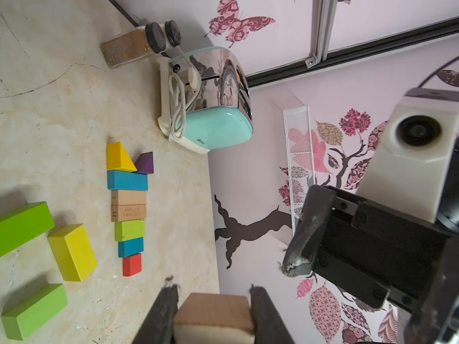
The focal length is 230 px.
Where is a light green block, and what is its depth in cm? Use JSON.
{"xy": [27, 318], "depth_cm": 23.0}
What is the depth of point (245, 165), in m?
0.867
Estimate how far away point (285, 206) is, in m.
0.808
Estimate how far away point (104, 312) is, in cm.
34.4
